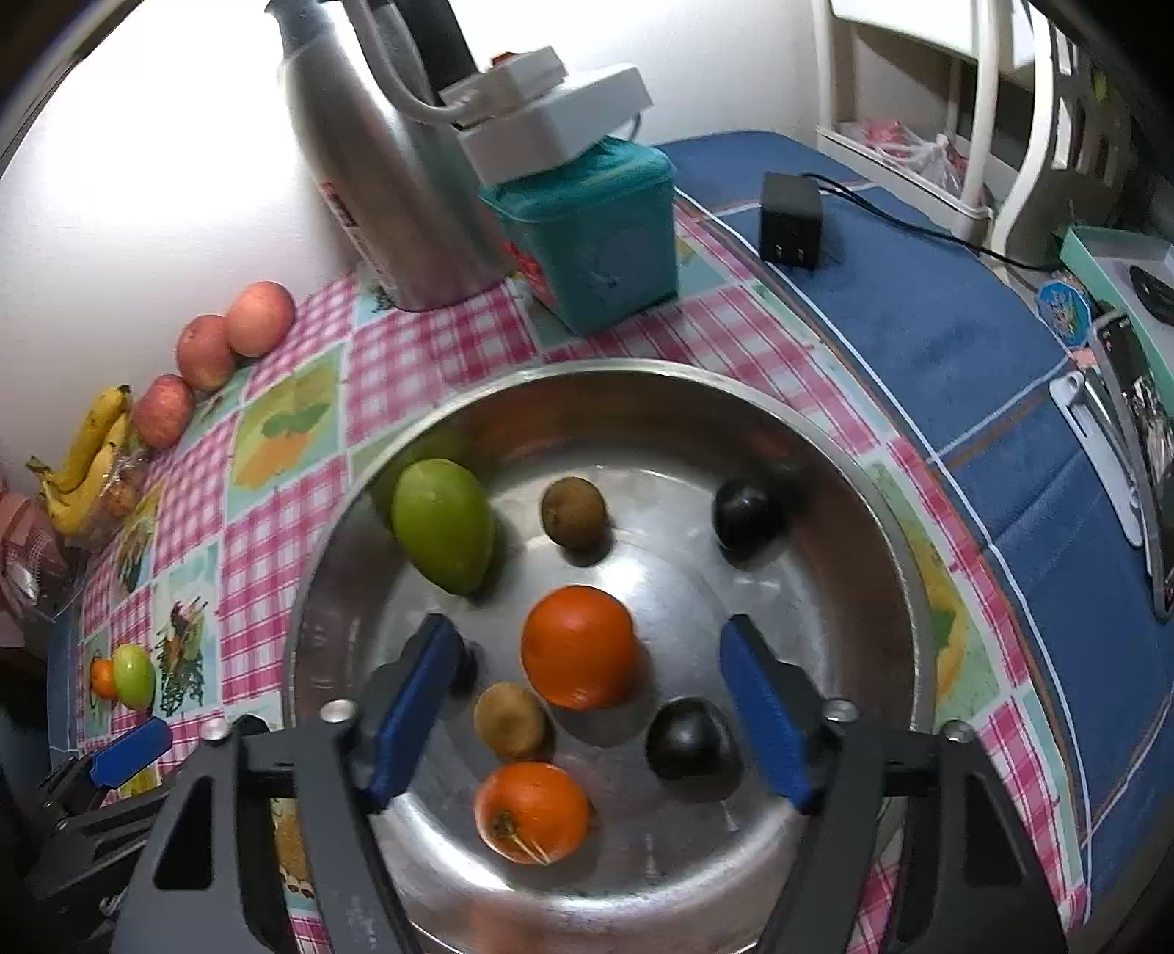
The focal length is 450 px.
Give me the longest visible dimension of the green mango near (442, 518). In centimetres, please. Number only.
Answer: 5.4
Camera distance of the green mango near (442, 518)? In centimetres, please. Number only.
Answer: 15.8
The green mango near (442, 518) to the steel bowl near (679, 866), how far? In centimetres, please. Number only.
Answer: 15.2
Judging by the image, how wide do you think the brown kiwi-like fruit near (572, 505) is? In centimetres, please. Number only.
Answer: 2.4
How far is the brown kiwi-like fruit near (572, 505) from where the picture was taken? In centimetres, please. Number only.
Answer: 16.0
